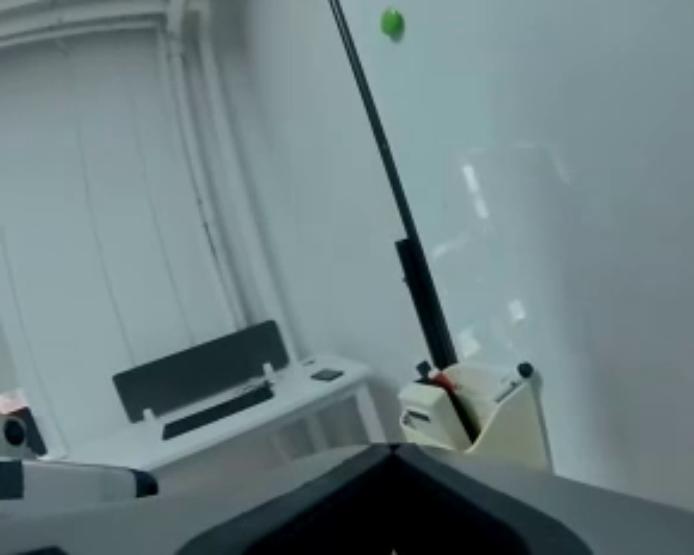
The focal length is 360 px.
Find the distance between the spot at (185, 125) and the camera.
about 1.82 m
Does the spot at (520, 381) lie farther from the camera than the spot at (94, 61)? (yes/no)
no
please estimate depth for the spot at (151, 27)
about 1.75 m
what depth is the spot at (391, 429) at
about 1.62 m
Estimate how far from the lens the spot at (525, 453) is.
about 0.30 m
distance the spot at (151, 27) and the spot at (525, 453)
about 2.53 m
